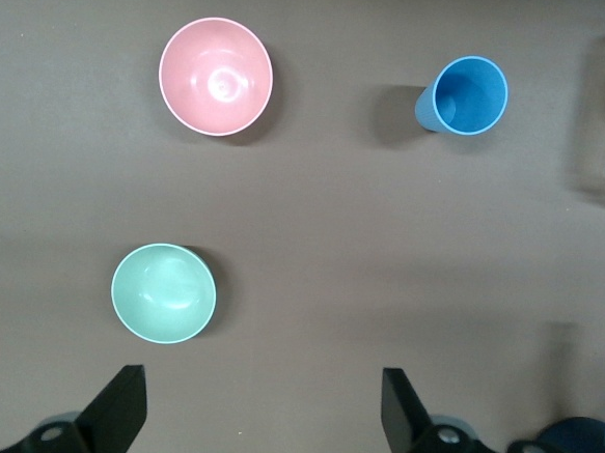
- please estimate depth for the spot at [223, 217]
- Approximately 554 mm.
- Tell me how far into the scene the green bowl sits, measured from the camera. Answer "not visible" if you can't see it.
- About 565 mm.
